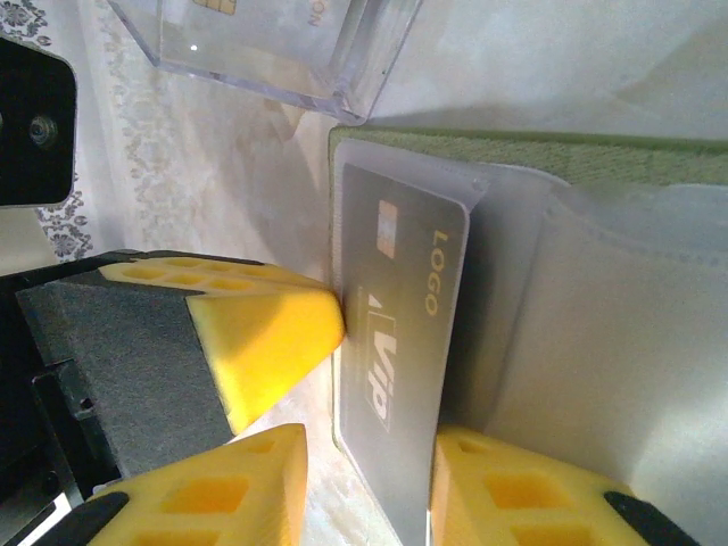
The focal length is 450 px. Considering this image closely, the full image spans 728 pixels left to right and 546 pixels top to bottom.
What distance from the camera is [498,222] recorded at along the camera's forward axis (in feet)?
0.245

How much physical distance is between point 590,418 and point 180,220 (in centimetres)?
28.7

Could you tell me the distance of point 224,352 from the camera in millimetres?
101

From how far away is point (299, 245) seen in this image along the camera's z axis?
0.511ft

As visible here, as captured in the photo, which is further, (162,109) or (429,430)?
(162,109)

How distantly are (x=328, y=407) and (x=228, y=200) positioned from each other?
0.359 feet

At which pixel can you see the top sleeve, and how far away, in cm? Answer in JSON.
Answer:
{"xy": [592, 296], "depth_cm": 6.4}

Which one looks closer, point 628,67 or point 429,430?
point 628,67

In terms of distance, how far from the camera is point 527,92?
75 mm

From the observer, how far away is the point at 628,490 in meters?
0.065

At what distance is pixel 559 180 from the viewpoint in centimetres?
6.6

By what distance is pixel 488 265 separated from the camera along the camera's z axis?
0.078m

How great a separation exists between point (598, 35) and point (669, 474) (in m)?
0.062

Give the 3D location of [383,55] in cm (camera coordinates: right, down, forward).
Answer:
(0.4, -5.0, 10.0)

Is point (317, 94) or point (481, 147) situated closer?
point (481, 147)

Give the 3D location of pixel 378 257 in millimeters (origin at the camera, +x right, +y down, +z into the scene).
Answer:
(3, -4, 98)

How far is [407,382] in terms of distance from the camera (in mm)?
91

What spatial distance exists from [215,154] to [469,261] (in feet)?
0.556
